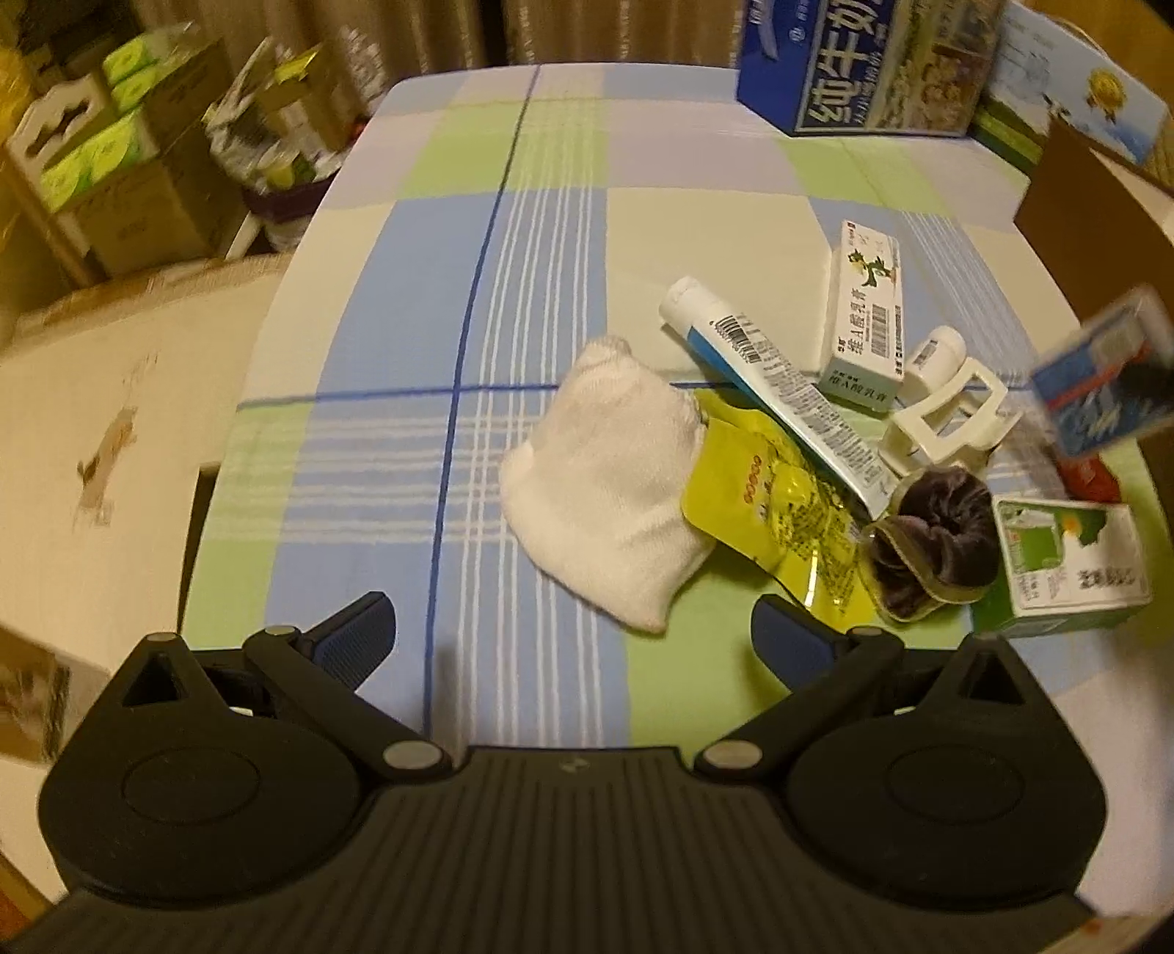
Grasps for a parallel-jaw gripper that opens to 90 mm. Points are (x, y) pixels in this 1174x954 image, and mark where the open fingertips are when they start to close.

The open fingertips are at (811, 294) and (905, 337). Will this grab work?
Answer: Yes

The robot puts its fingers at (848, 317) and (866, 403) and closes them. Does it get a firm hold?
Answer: No

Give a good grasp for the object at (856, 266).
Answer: [[809, 296], [906, 332]]

